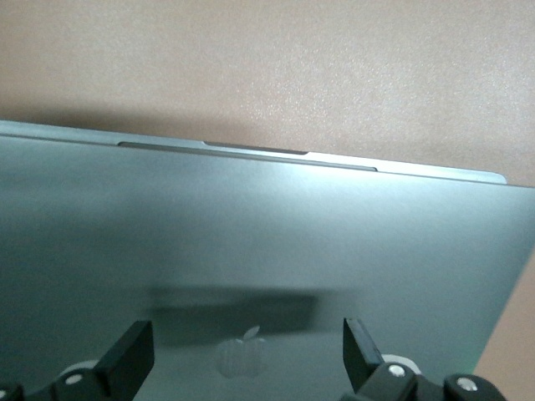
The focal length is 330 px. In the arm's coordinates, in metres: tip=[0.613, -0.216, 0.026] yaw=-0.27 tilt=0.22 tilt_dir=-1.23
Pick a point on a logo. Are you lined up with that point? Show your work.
Logo: at (244, 355)
Where the gripper would land: (248, 311)
Gap right in the picture ≈ -0.003 m
Gap up in the picture ≈ -0.029 m
Picture right, in the arm's axes = (cos(yaw), sin(yaw)) = (cos(-0.27), sin(-0.27)) = (0.964, -0.267)
Picture up, in the arm's axes = (-sin(yaw), cos(yaw)) = (0.267, 0.964)
Move = gap right × picture right + gap up × picture up = -0.003 × (0.964, -0.267) + (-0.029) × (0.267, 0.964) = (-0.011, -0.027) m
Target = tip + move = (0.613, -0.216) + (-0.011, -0.027) = (0.602, -0.243) m
Distance to move = √((-0.011)² + (-0.027)²) = 0.029 m
Lined up (within 0.02 m)? 0.029 ≥ 0.02, so no
